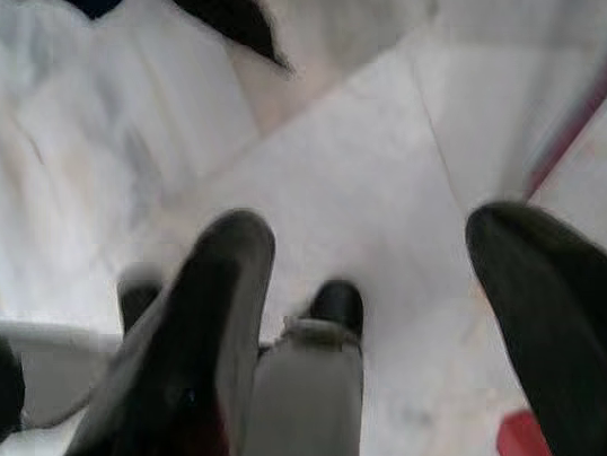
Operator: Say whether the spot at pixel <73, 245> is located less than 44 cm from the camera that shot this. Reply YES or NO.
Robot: NO
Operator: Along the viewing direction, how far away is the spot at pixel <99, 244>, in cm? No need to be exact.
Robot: 67 cm, roughly.
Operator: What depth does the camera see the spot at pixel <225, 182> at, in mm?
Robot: 644 mm or so.
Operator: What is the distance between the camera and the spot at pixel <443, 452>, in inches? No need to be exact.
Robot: The depth is 24 in.
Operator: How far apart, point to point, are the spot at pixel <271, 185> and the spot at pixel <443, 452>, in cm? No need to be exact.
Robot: 43 cm
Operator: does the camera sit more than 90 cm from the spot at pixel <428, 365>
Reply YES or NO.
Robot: NO
